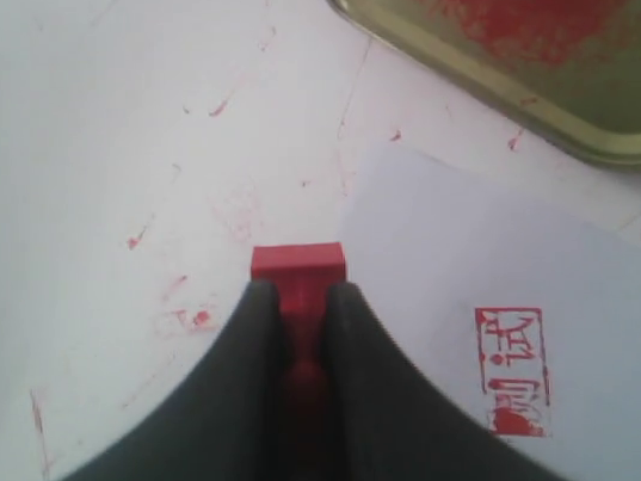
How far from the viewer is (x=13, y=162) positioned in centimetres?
26.0

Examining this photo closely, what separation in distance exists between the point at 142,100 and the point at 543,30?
0.149m

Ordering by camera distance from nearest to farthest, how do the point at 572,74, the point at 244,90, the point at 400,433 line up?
the point at 400,433 → the point at 572,74 → the point at 244,90

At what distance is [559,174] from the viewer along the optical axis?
0.181 m

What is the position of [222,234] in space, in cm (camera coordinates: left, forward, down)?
(3.7, 22.3, -0.2)

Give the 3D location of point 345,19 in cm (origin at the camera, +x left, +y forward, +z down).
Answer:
(-0.9, 20.1, -7.7)

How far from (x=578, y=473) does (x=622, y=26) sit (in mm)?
130

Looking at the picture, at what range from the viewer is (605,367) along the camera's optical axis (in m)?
0.179

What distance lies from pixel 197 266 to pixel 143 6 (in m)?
0.106

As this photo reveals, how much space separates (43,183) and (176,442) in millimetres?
216

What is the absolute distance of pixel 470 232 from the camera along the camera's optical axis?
0.192 metres

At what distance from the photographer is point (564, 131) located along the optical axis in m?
0.178

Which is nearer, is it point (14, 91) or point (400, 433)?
point (400, 433)

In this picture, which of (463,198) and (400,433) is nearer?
(400,433)

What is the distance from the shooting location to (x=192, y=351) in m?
0.229

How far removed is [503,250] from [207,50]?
0.129 meters

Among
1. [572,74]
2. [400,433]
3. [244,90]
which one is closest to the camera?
[400,433]

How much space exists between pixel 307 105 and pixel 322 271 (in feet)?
0.346

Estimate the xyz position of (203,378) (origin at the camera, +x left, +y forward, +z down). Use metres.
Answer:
(0.017, 0.086, 0.020)

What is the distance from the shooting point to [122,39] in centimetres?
23.3

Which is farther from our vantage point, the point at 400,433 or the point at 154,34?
the point at 154,34

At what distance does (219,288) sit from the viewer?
0.224 m

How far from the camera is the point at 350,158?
0.672 feet
